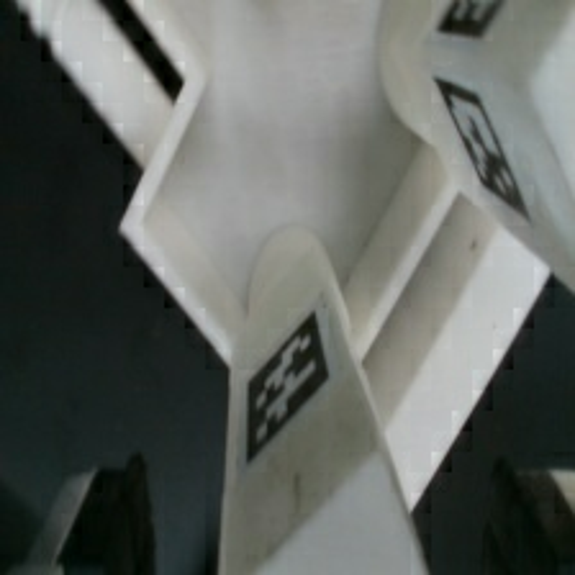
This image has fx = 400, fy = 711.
Query: depth from camera for the spot at pixel (114, 404)
Result: 15.4 centimeters
Query: The spot at pixel (32, 109): more than 8 centimeters from the lens or not? True or false?
Result: true
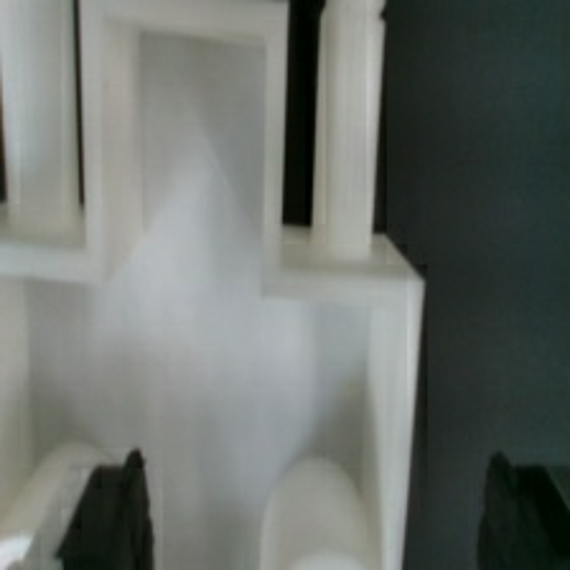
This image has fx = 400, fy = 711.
Query: depth from camera for the spot at pixel (39, 209)
Result: 9.5 centimeters
Query: The spot at pixel (426, 159): more than 9 centimeters from the lens or not? True or false?
Result: true
